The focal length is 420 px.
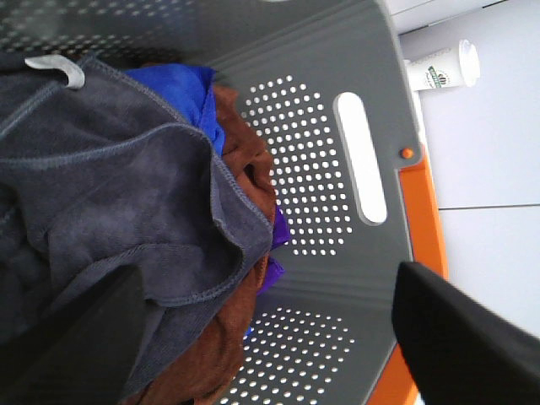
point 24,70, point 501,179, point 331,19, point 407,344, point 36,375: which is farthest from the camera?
point 501,179

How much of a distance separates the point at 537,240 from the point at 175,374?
0.835 metres

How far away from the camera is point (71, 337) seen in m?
0.080

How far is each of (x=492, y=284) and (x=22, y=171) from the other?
0.970 metres

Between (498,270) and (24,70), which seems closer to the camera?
(24,70)

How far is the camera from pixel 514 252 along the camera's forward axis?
0.876 metres

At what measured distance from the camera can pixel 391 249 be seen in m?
0.355

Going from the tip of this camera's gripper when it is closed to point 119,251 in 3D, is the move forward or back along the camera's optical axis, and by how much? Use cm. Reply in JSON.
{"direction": "forward", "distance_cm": 10.8}

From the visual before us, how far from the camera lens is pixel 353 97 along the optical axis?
13.58 inches

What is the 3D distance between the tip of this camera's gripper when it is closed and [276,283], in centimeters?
30.3

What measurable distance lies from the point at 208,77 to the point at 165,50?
3.7 cm

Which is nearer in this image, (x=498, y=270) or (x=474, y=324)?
(x=474, y=324)

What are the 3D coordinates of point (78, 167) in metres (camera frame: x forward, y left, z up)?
(0.202, 0.092, 0.008)

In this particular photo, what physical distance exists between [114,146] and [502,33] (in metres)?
0.847

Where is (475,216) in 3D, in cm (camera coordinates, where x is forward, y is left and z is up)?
(91.1, -45.0, -7.0)

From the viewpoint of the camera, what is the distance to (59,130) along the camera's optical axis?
0.732 feet

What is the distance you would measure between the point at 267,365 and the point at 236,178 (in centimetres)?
14.6

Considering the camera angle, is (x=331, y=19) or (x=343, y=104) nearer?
(x=331, y=19)

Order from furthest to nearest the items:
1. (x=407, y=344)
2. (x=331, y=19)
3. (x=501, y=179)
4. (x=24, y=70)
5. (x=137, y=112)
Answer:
(x=501, y=179) > (x=331, y=19) > (x=137, y=112) > (x=24, y=70) > (x=407, y=344)

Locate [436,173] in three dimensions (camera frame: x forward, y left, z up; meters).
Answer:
(0.948, -0.381, 0.024)

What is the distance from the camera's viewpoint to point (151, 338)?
24.2 centimetres

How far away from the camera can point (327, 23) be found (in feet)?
1.034

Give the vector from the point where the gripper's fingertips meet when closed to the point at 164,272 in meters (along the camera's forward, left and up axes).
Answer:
(0.130, 0.062, -0.021)

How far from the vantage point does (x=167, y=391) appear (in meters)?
0.260

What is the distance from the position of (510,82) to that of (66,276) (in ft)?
2.885

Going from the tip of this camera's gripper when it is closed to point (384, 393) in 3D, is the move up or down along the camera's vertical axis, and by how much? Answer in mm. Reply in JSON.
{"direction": "down", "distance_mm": 100}

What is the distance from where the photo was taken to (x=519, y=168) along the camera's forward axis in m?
0.844
